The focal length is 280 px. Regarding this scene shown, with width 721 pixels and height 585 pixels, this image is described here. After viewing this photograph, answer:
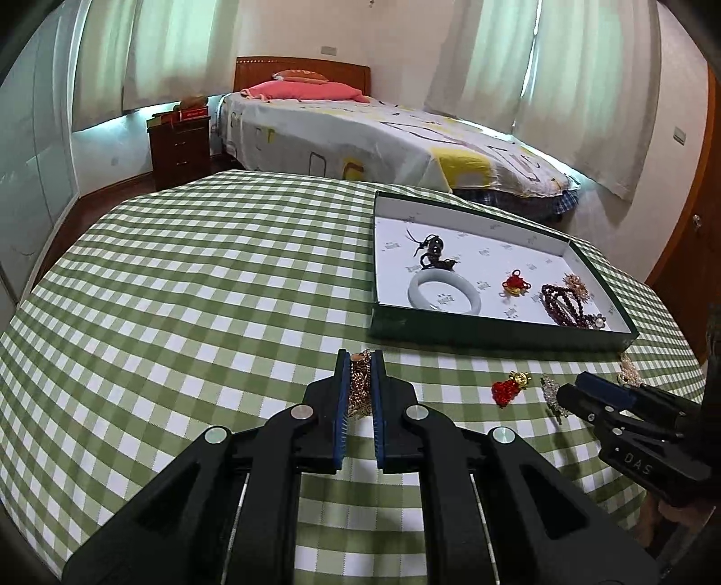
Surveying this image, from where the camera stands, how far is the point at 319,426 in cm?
7.0

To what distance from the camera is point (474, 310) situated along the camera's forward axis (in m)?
0.237

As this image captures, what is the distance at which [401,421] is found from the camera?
0.073m

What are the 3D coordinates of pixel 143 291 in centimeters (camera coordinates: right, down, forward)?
(-20.5, 0.1, 20.3)

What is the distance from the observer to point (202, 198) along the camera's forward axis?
14.00 inches

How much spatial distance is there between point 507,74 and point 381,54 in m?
1.447

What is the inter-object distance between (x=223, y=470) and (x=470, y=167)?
671 mm

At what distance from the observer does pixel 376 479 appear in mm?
130

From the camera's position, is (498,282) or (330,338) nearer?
(330,338)

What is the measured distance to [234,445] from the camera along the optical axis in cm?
6.1

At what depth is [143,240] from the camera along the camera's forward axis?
26.2 centimetres

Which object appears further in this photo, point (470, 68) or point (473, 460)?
point (470, 68)

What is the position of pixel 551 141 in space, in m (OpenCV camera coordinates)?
(1.168, -0.916, 1.224)

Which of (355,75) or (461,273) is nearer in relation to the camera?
(461,273)

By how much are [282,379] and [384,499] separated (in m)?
0.099

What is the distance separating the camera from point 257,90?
1.530m

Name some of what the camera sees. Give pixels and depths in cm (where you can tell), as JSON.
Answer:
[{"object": "red tassel charm", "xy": [506, 390], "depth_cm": 17.4}, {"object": "green tray", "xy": [495, 330], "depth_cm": 19.6}, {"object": "checked tablecloth", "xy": [202, 278], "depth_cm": 22.8}, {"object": "gold chain", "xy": [359, 383]}]

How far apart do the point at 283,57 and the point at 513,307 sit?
2608mm
